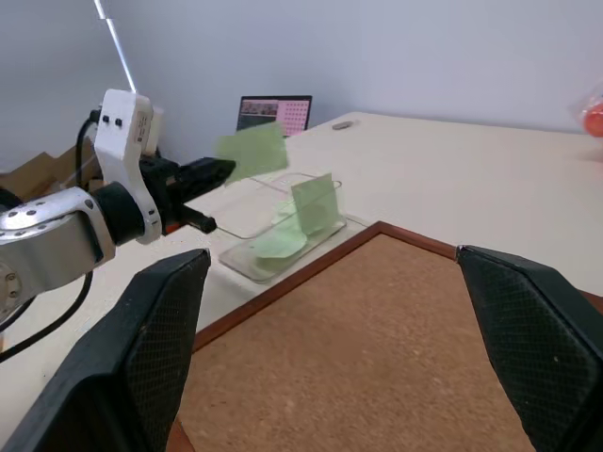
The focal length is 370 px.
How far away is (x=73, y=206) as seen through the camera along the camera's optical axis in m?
0.242

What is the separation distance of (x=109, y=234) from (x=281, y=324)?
0.493ft

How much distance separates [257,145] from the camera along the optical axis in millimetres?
354

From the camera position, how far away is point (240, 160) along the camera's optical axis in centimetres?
35.2

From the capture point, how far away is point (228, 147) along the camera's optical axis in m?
0.347

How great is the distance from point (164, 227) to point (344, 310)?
16.5 cm

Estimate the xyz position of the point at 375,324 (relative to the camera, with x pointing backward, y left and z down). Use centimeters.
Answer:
(-28.5, -6.2, 7.7)

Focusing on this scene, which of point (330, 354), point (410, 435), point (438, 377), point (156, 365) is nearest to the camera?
point (156, 365)

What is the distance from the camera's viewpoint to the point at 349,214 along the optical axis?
0.453 metres

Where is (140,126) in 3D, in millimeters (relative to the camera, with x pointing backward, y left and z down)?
(-263, 112, -72)

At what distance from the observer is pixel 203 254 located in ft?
0.311

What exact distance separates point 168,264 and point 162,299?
0.015 meters

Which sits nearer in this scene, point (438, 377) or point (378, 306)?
point (438, 377)

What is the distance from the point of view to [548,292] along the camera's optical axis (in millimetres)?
68

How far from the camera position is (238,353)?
0.936ft

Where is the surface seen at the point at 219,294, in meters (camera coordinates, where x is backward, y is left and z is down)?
(-0.373, 0.078, 0.070)

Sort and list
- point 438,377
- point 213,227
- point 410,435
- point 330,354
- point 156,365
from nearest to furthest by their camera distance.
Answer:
1. point 156,365
2. point 410,435
3. point 438,377
4. point 330,354
5. point 213,227

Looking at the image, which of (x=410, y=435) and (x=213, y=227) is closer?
(x=410, y=435)

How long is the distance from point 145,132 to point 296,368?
0.205 meters

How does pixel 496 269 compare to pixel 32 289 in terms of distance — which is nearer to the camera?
pixel 496 269

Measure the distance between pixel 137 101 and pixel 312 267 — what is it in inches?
8.28

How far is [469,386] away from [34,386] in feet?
1.129

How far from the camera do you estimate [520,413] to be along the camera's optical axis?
7.3 cm
